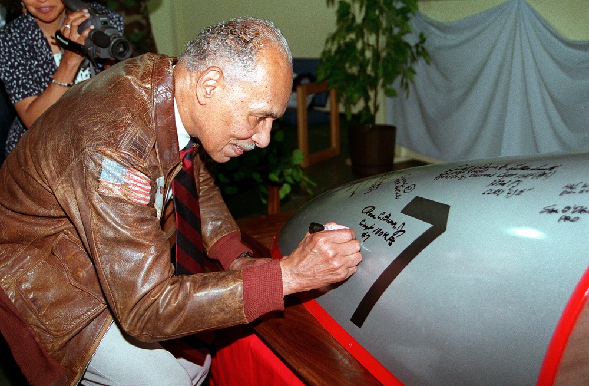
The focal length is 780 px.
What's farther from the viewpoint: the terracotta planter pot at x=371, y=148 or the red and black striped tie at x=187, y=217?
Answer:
That's the terracotta planter pot.
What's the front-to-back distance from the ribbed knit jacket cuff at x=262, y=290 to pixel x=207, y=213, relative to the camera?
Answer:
Depth difference is 1.2 ft.
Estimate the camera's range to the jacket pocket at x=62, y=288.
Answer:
Around 4.4 ft.
